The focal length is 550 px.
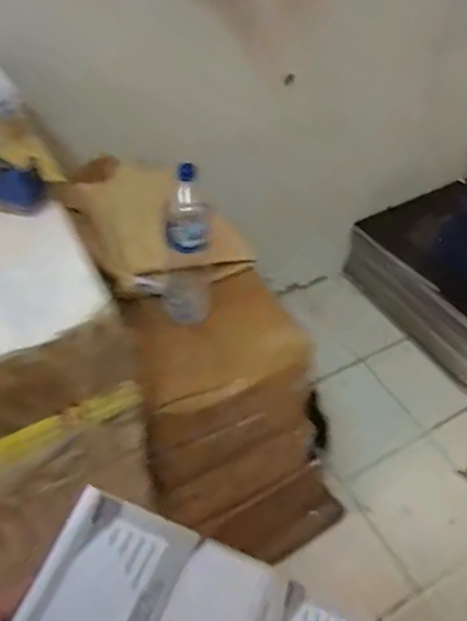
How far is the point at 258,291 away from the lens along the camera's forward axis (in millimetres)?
1088

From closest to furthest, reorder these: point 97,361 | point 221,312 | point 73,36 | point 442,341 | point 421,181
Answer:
point 97,361 < point 221,312 < point 73,36 < point 442,341 < point 421,181

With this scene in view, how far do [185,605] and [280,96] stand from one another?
1.462 m

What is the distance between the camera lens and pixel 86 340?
0.737m

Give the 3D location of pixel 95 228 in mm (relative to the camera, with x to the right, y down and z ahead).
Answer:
(-282, -170, 1113)

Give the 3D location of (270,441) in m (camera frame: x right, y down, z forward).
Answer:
(0.077, 0.265, 1.193)

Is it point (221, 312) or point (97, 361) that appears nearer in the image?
point (97, 361)

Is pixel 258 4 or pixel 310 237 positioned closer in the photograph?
pixel 258 4

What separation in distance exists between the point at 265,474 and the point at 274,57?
1130mm

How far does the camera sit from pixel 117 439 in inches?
34.79

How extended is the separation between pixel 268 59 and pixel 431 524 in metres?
1.324

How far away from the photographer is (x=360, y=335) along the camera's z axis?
215.8 centimetres

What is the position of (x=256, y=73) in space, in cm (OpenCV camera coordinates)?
(6.8, -70.6, 156.5)

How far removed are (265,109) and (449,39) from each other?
0.611 m

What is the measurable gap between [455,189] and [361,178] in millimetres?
344

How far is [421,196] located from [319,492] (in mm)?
1190

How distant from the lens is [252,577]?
22.32 inches

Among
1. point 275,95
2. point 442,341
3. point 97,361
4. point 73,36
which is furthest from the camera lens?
point 442,341

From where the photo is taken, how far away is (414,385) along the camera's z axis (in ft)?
6.286

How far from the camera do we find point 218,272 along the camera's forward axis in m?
1.111

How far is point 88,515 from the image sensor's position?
50.0cm

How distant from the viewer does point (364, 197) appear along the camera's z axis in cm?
194.0

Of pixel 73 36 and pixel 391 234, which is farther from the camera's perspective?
pixel 391 234
